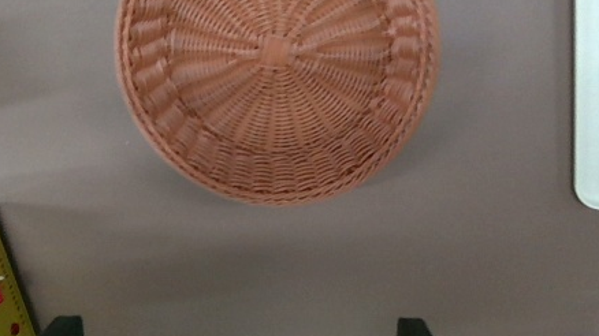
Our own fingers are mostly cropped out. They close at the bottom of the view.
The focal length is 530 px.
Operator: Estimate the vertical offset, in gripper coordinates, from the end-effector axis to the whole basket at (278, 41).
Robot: Up by 103 mm.
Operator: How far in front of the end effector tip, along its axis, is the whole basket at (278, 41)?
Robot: 372 mm.
